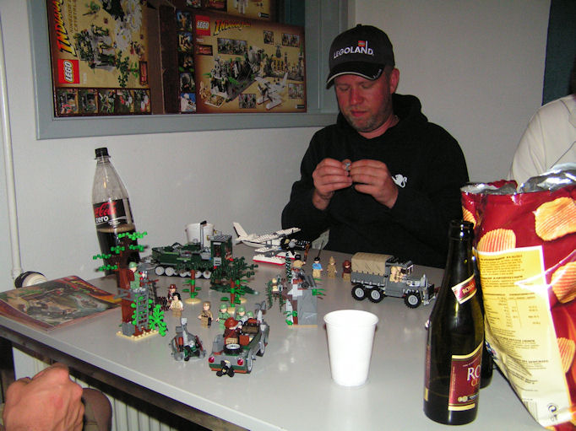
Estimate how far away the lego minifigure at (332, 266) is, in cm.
132.8
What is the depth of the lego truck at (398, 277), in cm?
119.1
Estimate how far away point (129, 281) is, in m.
0.949
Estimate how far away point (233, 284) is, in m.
1.085
